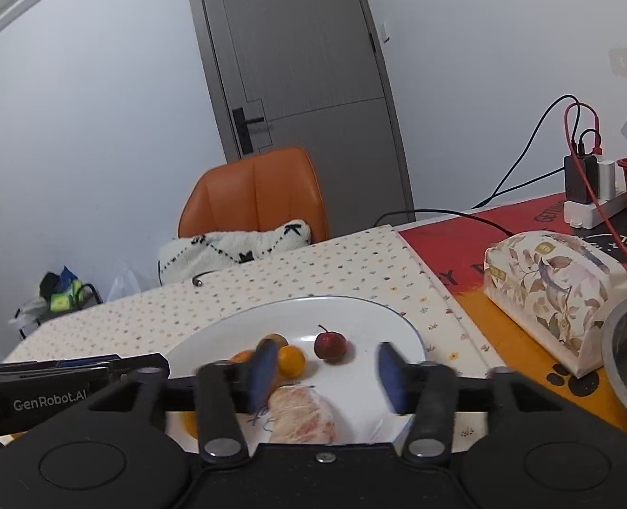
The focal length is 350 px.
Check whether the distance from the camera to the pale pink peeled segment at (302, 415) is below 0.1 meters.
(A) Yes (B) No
B
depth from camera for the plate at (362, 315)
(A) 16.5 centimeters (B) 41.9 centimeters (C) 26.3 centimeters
C
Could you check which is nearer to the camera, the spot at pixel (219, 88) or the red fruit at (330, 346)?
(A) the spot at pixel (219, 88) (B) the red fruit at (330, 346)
B
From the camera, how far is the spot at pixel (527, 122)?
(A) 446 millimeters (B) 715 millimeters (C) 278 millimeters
B
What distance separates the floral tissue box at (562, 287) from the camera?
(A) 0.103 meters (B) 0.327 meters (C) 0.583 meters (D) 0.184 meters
D
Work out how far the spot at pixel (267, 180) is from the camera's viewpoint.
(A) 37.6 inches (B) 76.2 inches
A
